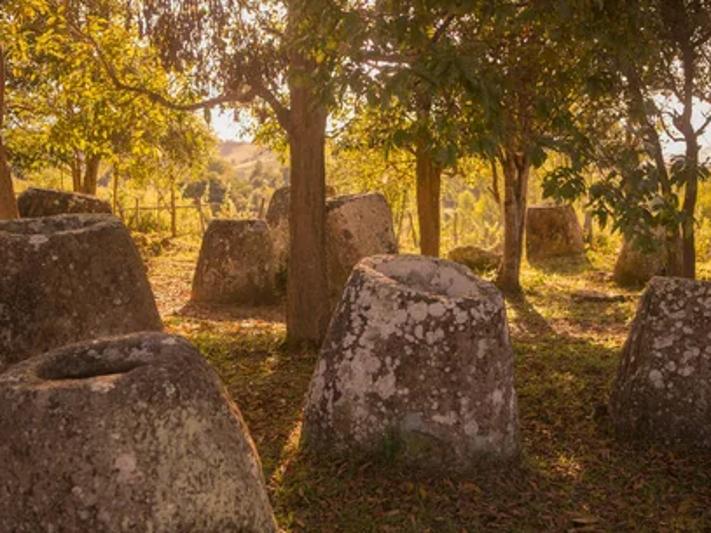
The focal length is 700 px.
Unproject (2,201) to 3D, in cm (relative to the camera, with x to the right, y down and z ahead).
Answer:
(-479, -87, 954)

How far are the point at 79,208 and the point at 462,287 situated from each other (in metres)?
11.5

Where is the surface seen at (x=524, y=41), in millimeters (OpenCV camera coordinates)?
(2408, -3196, 10058)

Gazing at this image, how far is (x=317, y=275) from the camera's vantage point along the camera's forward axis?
918 cm

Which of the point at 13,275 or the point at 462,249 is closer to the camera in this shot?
the point at 13,275

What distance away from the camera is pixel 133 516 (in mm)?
3392

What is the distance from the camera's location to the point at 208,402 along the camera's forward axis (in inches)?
146

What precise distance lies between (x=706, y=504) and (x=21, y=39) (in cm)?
995

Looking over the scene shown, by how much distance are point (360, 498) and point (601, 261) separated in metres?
17.2

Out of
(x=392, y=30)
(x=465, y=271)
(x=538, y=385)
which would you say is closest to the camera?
(x=392, y=30)

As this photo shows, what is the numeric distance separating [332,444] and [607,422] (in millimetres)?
2822

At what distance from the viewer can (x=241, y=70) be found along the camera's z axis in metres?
9.14

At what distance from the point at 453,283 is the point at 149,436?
3218mm

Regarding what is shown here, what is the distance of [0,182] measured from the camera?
948 cm

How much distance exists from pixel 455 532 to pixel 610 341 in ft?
22.2

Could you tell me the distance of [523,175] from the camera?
1500 centimetres

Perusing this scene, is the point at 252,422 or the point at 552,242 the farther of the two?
the point at 552,242

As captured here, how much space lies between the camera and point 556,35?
5.49 m

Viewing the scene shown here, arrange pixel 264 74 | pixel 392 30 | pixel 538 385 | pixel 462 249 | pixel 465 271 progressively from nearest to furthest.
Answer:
pixel 392 30 → pixel 465 271 → pixel 538 385 → pixel 264 74 → pixel 462 249

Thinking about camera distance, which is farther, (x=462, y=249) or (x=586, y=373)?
(x=462, y=249)

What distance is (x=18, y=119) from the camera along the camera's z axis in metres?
18.0

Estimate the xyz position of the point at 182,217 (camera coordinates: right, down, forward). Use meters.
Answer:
(-7.44, -2.09, 30.20)

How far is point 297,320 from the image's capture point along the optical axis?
9200mm
